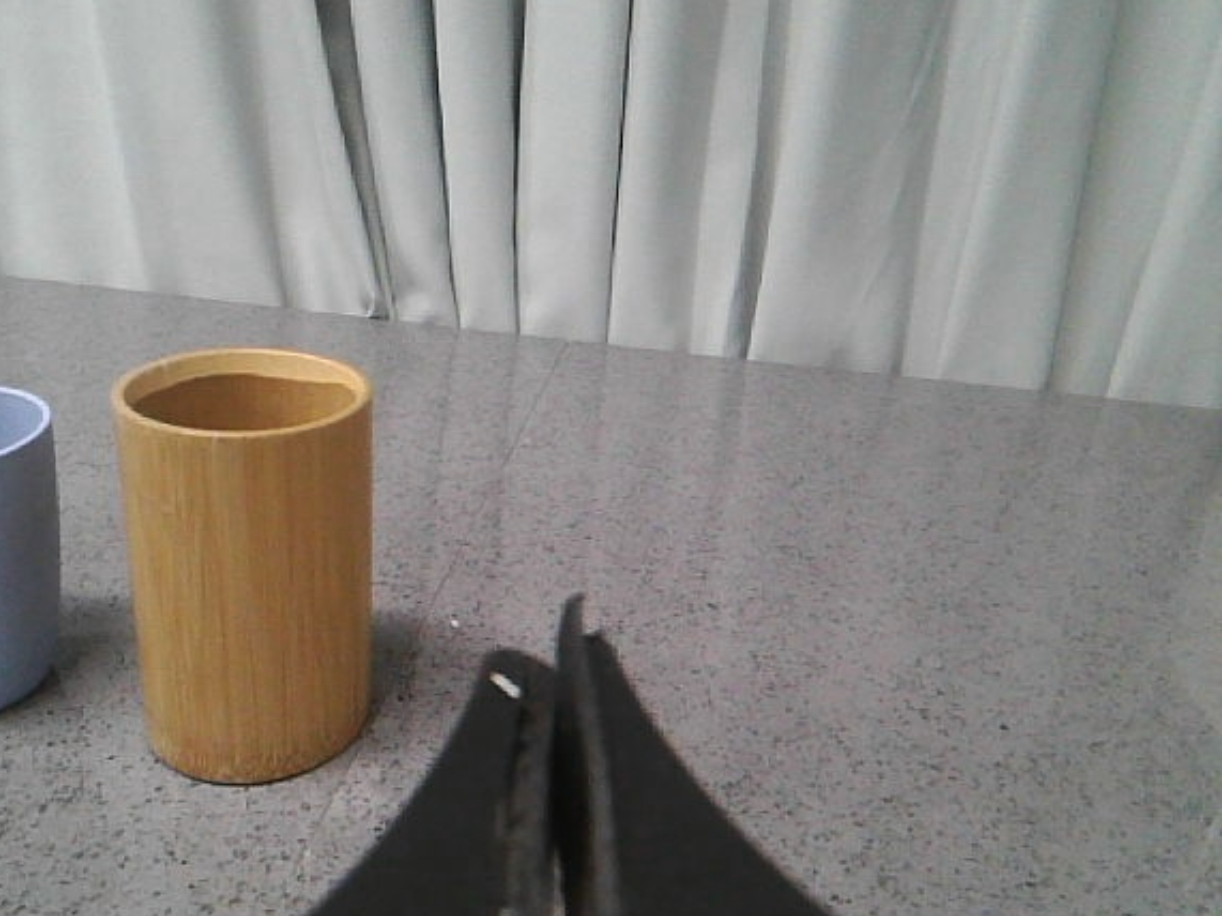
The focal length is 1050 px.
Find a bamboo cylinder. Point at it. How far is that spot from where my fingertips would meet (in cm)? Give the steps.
Where the fingertips would meet: pixel (557, 726), depth ≈ 11.7 cm
Bamboo cylinder: pixel (245, 441), depth ≈ 31.3 cm
Forward = object depth - fingertip depth = 31.3 - 11.7 = 19.6 cm
Right of the fingertips ≈ -8.8 cm
Down from the fingertips ≈ -3.1 cm
Distance = sqrt(forward^2 + right^2 + down^2) = sqrt(19.6^2 + (-8.8)^2 + (-3.1)^2) = 21.7 cm
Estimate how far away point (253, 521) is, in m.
0.323
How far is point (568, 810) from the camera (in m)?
0.093
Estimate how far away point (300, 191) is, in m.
0.829
